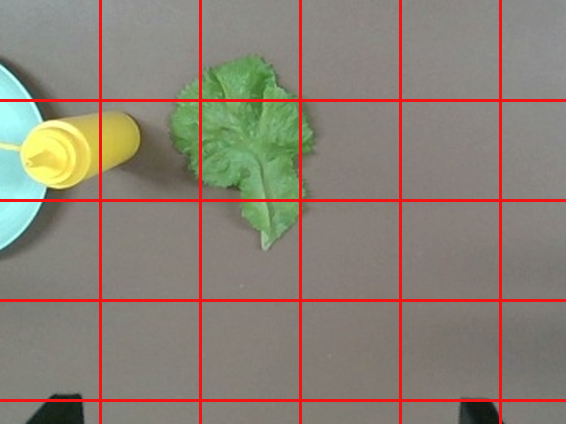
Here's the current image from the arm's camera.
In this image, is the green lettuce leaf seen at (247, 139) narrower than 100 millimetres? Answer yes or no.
no
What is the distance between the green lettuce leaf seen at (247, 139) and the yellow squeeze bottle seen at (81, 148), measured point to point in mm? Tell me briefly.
Close to 162 millimetres.
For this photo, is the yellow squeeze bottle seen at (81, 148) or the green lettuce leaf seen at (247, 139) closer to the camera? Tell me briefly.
The yellow squeeze bottle, I think.
